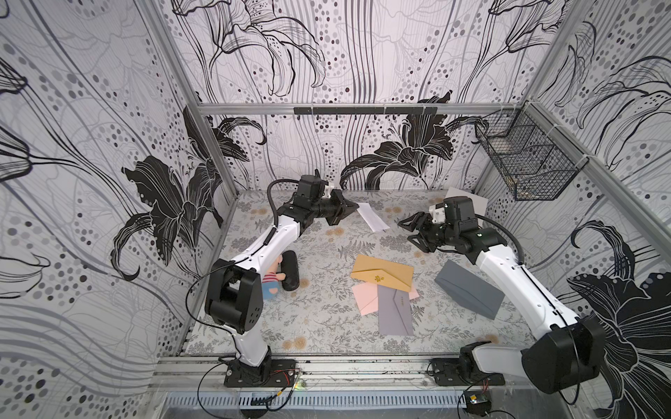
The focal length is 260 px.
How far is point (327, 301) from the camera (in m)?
0.901
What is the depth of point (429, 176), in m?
1.214
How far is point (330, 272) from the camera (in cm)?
96.4
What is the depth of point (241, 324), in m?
0.472
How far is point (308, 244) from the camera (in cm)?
105.0
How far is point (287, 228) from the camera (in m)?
0.589
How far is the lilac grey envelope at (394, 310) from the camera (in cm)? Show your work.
Real size ~ 11.3 cm
Edges: (378, 310), (411, 310)
Size in the image = 411 - 378 = 33 px
Depth = focal length * real size / size in the image = 260 * 11.3 / 33 = 89.0 cm
